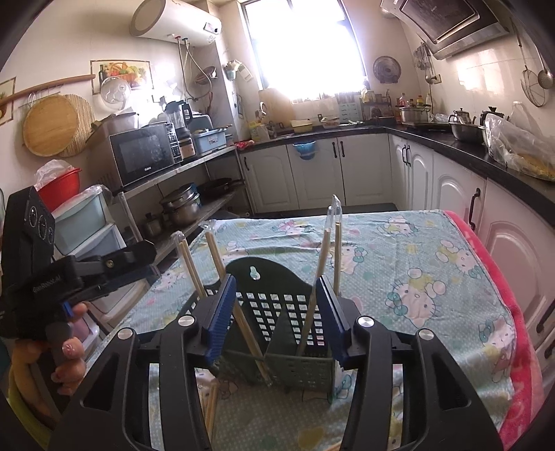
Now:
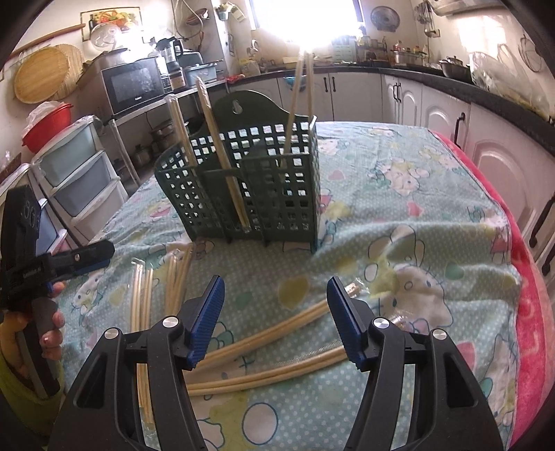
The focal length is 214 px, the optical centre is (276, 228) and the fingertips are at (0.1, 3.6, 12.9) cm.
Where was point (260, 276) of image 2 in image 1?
[282, 423]
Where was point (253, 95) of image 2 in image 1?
[271, 264]
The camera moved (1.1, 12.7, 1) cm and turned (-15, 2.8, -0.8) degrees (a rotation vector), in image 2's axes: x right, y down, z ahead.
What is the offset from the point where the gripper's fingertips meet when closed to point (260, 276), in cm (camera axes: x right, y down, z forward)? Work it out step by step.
In image 1: (282, 423)
Lens distortion: too large to triangulate
Depth ≈ 21.3 cm
Right of the camera = (x - centre x) · depth / focal length = (260 - 276) · 21.3 / 214 = -1.6 cm
Down from the camera = (y - centre y) · depth / focal length = (276 - 228) · 21.3 / 214 = 4.8 cm
Offset = (right, down, depth) - fingertips = (-1.6, 4.8, 21.3) - (0.1, 3.6, 12.9) = (-1.7, 1.2, 8.4) cm
Would the fingertips close on that exact spot? no
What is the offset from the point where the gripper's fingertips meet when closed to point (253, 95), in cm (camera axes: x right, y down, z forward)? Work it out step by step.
In image 1: (271, 264)
Lens distortion: too large to triangulate
Depth ≈ 20.2 cm
Right of the camera ≈ -2.5 cm
Down from the camera ≈ -14.6 cm
Offset = (right, down, depth) - fingertips = (-2.5, -14.6, 20.2) - (0.1, 3.6, 12.9) = (-2.6, -18.2, 7.3) cm
Would the fingertips close on that exact spot? no
